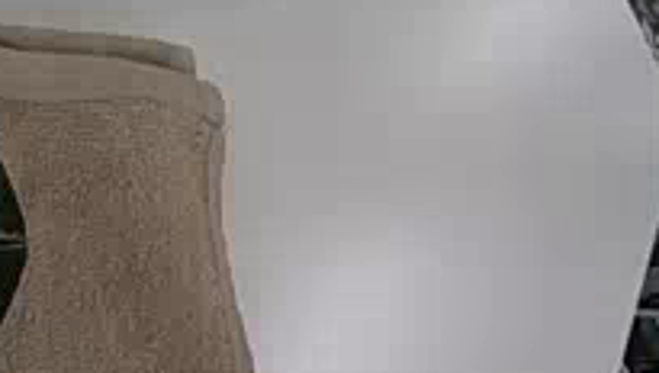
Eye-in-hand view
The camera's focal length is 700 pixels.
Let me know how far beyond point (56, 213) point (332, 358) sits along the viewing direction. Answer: Approximately 0.106m.
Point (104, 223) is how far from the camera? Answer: Approximately 0.239m.
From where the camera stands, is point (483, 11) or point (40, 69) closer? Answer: Point (40, 69) sits closer.
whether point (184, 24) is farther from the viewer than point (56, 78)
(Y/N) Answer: Y
